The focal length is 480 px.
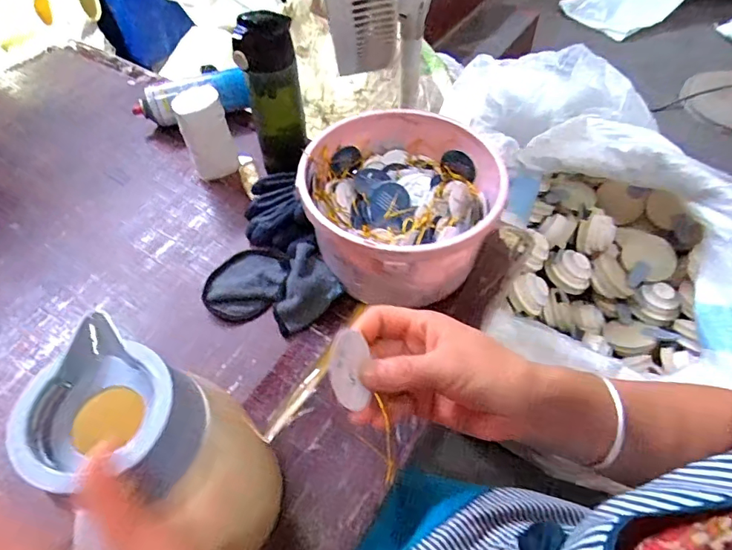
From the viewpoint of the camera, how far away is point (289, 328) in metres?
0.555

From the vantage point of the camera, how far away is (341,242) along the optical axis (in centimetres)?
47.8

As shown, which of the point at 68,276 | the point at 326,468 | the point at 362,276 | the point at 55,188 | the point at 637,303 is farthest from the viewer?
the point at 637,303

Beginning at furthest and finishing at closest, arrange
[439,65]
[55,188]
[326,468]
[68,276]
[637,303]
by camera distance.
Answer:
[439,65] → [637,303] → [55,188] → [68,276] → [326,468]

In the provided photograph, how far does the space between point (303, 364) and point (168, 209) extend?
318 millimetres

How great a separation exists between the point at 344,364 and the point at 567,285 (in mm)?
688

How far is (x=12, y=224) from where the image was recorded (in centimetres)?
67.4

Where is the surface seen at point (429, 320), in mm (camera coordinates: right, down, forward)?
(44, 32, 334)

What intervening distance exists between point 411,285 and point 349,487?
211 mm

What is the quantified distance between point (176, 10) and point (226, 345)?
178.1 cm

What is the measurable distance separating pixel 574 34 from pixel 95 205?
89.58 inches

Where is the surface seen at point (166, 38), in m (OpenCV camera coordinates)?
(-0.789, -0.936, 1.903)

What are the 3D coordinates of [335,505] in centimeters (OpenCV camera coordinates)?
(-2.9, 21.5, 44.9)

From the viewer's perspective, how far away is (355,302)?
58.1 centimetres

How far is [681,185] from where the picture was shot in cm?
76.1

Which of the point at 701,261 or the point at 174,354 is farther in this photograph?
the point at 701,261

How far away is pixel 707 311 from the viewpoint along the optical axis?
0.678 meters

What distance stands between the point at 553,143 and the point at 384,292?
0.457 metres

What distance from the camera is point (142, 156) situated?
764 mm

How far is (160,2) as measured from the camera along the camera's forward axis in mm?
1805

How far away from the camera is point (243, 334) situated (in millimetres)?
558

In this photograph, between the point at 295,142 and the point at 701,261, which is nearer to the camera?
the point at 295,142

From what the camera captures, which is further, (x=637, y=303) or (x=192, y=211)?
(x=637, y=303)
